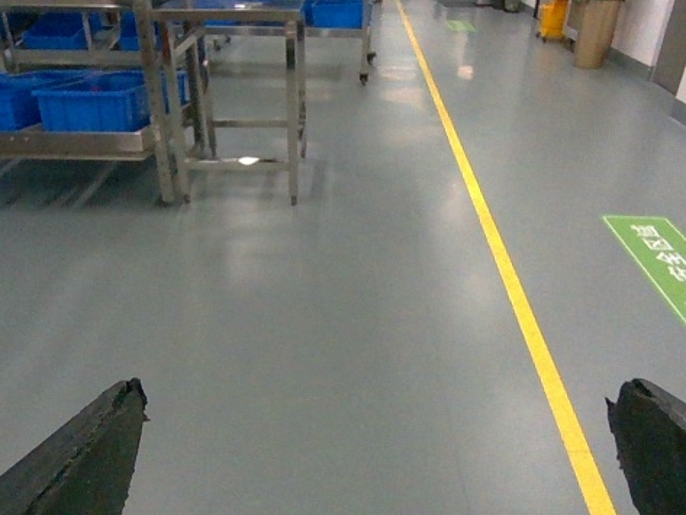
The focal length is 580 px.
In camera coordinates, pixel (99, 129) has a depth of 2.15m.
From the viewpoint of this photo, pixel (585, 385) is 1.57m away.
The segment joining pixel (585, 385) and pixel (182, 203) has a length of 1.71m.
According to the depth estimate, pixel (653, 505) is 0.09m from the camera.
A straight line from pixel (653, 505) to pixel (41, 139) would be 2.43m long.
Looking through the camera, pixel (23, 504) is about 0.07m away.
